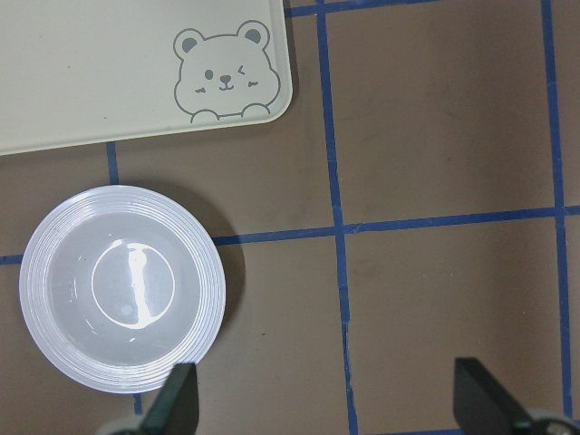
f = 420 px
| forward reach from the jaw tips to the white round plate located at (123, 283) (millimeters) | 314 |
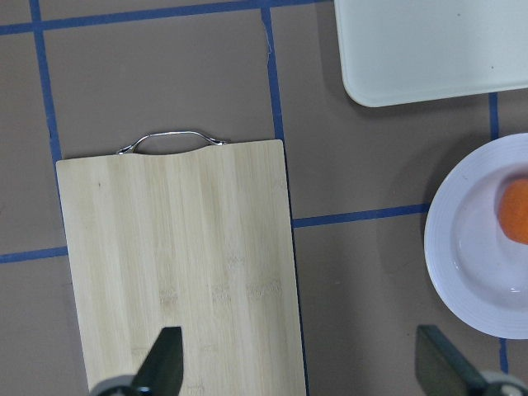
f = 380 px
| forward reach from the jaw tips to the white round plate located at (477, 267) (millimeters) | 267 |
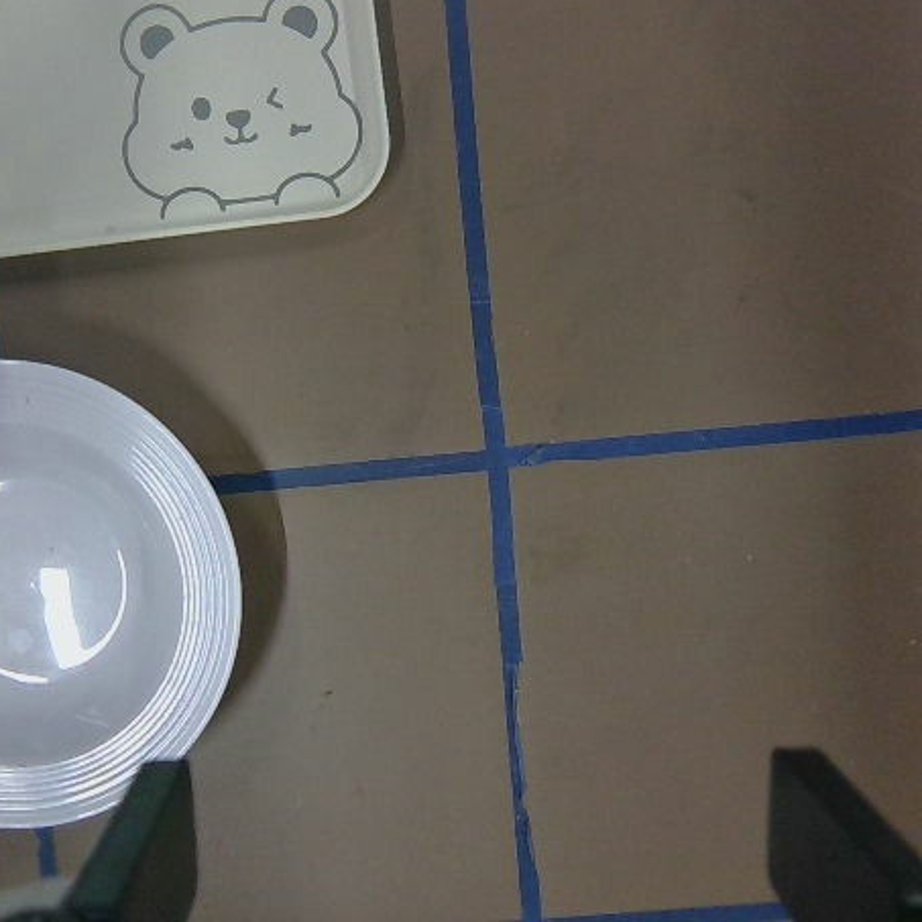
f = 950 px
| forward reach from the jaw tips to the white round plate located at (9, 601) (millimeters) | 313 |
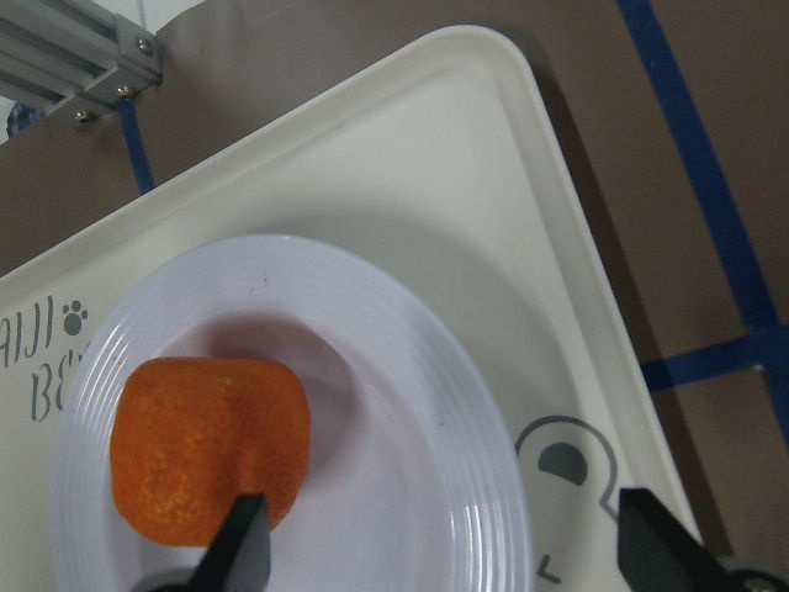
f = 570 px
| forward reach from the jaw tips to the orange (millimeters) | 30 |
